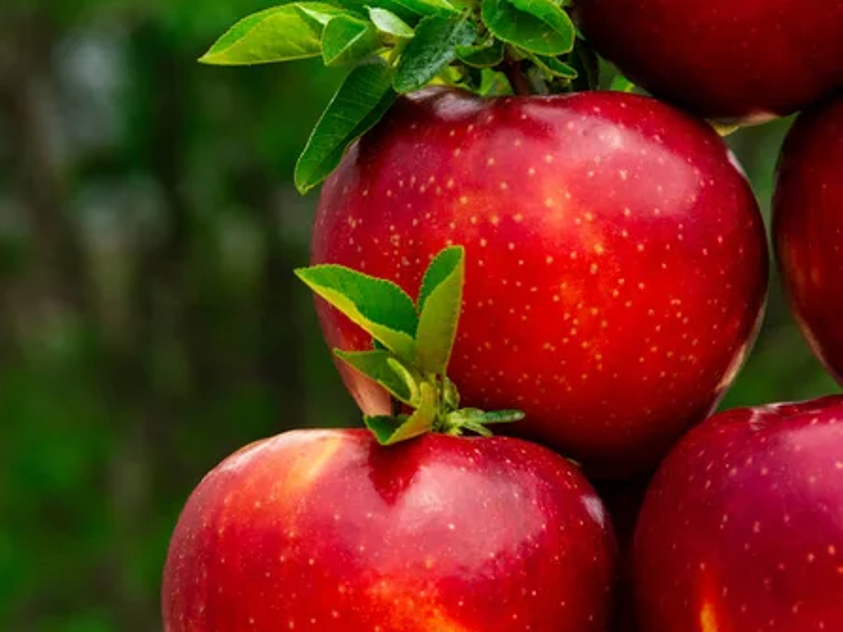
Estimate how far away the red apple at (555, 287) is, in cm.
63.1
